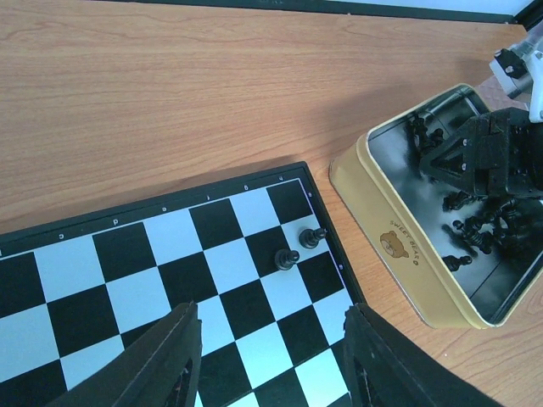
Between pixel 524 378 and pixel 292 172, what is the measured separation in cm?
29.7

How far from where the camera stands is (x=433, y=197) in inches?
13.66

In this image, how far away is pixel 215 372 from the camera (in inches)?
8.09

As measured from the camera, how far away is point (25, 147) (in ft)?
0.74

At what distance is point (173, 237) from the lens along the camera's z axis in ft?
0.74

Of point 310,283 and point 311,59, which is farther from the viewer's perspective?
point 311,59

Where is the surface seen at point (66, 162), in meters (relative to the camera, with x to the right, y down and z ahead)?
(-0.142, -0.030, 0.231)

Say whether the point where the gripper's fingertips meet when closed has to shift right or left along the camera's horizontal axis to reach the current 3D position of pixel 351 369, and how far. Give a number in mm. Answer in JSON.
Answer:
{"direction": "right", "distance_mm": 22}

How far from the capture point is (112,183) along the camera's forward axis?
0.24 meters

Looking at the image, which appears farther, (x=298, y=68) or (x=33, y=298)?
(x=298, y=68)

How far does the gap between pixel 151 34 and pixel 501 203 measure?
0.40 m

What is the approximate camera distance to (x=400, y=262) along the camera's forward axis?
28.2 centimetres

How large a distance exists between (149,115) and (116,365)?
238mm

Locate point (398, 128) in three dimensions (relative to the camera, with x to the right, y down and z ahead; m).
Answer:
(0.141, -0.083, 0.360)

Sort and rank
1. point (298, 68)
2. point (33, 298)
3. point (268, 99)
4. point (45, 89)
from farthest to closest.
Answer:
point (298, 68) > point (268, 99) > point (45, 89) > point (33, 298)

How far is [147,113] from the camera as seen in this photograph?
266 millimetres

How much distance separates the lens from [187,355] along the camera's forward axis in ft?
0.29

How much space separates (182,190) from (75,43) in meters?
0.15

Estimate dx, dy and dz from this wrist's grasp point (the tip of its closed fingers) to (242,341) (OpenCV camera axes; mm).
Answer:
(-19, 55, 123)

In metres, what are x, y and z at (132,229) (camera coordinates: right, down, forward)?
(-0.089, 0.016, 0.217)

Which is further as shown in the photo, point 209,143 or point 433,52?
point 433,52

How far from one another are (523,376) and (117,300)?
14.49 inches

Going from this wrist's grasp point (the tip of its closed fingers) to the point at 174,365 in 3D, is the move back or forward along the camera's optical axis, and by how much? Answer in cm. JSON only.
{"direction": "back", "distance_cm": 1.7}

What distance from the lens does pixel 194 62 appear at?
0.980 ft

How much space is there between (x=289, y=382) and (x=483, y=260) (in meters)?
0.25

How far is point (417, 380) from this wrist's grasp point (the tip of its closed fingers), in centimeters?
4.6

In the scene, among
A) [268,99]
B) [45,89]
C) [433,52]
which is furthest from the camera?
[433,52]
